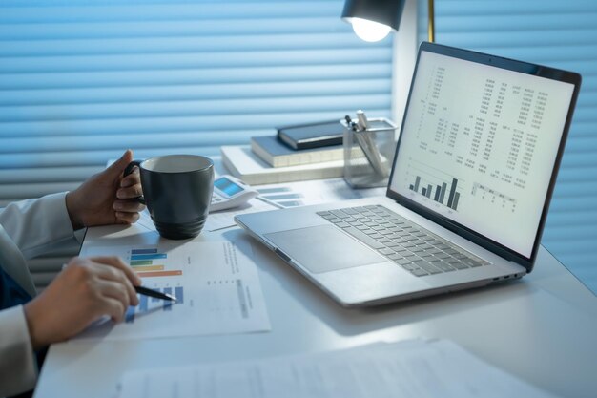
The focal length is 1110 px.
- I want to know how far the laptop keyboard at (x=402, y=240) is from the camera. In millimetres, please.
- 1295 mm
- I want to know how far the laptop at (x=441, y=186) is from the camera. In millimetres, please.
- 1354 mm
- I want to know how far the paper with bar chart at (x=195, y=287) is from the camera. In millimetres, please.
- 1191 mm
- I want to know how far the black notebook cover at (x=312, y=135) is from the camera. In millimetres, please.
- 1656 mm
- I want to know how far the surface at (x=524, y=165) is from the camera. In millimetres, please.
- 1226 mm
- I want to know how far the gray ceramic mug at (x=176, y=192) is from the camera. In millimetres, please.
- 1287 mm
